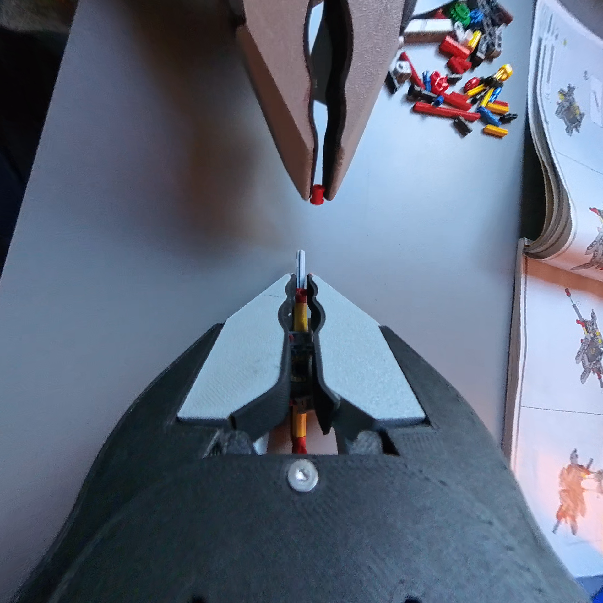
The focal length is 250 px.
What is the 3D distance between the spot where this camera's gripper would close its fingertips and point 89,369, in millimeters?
119

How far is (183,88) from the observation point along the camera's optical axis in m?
0.149

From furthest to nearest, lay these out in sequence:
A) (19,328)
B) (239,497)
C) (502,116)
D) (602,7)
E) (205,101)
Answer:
(602,7)
(502,116)
(205,101)
(19,328)
(239,497)

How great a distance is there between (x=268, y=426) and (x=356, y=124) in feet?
0.402

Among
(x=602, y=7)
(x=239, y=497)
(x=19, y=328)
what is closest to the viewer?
(x=239, y=497)

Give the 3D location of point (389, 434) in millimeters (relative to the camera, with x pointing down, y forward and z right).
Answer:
(32, 61, 21)

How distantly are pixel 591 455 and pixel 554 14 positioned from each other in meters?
0.415

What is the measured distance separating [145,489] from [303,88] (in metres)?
0.132

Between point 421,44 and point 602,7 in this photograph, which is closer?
point 421,44

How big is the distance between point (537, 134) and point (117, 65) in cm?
31.9

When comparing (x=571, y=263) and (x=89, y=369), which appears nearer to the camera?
(x=89, y=369)

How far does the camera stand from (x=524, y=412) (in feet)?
0.664

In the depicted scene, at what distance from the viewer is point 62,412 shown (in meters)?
0.123

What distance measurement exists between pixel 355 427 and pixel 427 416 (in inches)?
0.74

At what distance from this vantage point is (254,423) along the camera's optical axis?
68mm

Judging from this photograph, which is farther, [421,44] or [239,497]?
[421,44]

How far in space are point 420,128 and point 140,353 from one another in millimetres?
248

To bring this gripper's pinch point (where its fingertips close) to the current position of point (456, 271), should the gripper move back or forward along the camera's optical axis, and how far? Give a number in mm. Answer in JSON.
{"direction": "forward", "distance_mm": 45}

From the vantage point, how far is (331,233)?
17.0 centimetres

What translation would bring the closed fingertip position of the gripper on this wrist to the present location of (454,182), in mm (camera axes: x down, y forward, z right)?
(-81, 50, 123)

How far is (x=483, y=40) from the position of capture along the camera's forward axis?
21.0cm

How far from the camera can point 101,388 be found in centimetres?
12.8

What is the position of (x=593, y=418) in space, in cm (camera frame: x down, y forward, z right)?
(10.4, 22.6, 26.0)

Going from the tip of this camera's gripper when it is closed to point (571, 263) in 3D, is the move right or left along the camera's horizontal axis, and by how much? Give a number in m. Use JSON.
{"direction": "right", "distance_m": 0.214}

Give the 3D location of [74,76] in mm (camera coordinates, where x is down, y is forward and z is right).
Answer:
(-119, 133, -119)

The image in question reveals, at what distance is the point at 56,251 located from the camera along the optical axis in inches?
4.98

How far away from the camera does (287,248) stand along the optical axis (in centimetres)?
16.1
